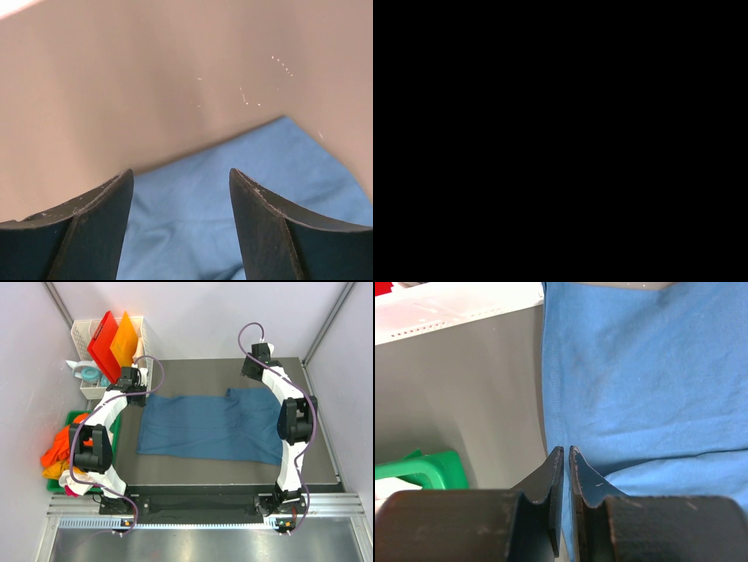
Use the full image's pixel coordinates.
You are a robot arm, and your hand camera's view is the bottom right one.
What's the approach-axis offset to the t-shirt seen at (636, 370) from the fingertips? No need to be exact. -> Close to 11 centimeters.
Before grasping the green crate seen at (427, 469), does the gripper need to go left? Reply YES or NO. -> YES
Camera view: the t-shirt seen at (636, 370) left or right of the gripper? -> I'm going with right.
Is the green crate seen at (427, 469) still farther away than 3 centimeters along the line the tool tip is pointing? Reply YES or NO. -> NO
